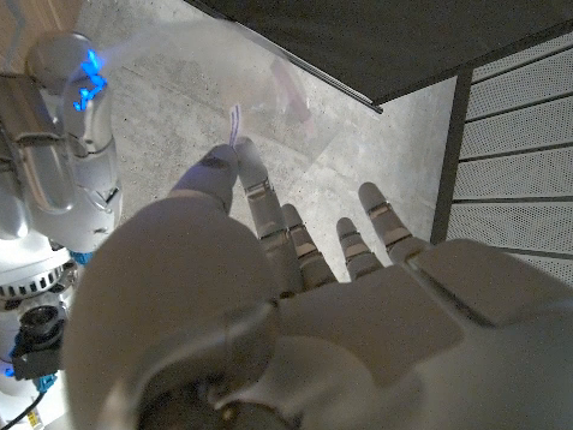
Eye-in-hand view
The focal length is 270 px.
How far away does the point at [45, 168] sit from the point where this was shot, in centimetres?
From the lens, the point at [45, 168] is about 11.3 cm away.
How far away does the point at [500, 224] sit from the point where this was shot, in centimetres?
From the lens, the point at [500, 224] is about 111.3 cm away.
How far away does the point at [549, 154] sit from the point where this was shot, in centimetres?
From the lens, the point at [549, 154] is about 103.7 cm away.
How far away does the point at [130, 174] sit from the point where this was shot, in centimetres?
From the lens, the point at [130, 174] is about 75.5 cm away.
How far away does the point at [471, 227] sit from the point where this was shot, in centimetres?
From the lens, the point at [471, 227] is about 120.5 cm away.
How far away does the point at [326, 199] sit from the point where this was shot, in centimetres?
From the lens, the point at [326, 199] is about 104.7 cm away.
